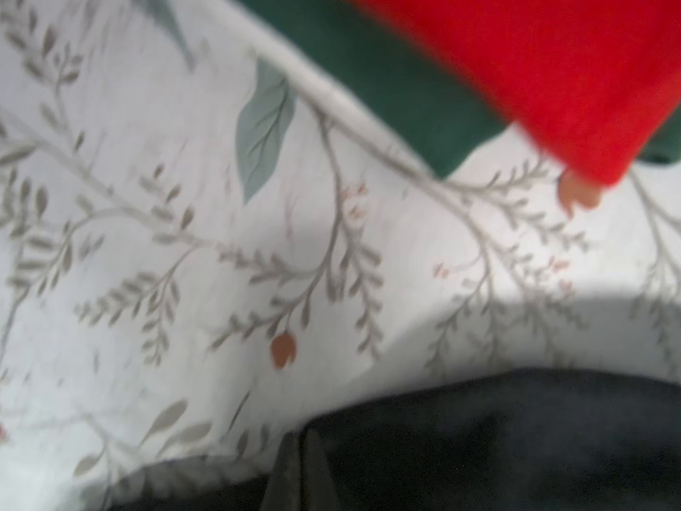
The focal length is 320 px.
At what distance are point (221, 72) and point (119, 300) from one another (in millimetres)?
69

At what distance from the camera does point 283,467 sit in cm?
7.5

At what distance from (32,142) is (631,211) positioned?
18.1 centimetres

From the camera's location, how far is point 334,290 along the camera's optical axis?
0.097 meters

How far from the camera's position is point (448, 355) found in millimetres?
104

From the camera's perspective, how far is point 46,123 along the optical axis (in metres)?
0.083

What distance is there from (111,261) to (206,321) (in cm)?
3.2

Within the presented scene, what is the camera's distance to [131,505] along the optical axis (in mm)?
86

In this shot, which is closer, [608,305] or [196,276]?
[196,276]

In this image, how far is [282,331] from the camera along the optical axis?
9.5 centimetres

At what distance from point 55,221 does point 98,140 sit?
0.083 ft

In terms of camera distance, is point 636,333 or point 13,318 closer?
point 13,318

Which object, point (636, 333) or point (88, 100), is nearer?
point (88, 100)

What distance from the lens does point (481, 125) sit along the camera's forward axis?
2.94 inches

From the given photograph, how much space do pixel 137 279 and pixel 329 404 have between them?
0.221 ft

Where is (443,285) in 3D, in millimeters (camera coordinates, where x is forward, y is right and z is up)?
(103, 31, -9)

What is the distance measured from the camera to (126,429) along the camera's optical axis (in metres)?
0.086

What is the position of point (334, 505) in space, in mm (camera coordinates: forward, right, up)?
(66, -2, -49)

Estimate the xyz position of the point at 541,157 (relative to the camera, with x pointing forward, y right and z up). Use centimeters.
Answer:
(10.9, 6.0, 2.8)

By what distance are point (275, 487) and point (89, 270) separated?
7.5 centimetres

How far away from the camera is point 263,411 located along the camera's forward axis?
9.4 centimetres
